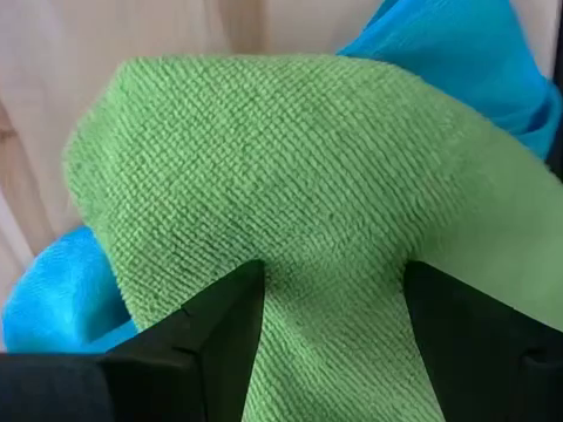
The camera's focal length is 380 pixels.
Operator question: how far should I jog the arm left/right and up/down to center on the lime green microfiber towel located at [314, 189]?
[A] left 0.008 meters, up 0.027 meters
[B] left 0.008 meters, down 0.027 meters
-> [A]
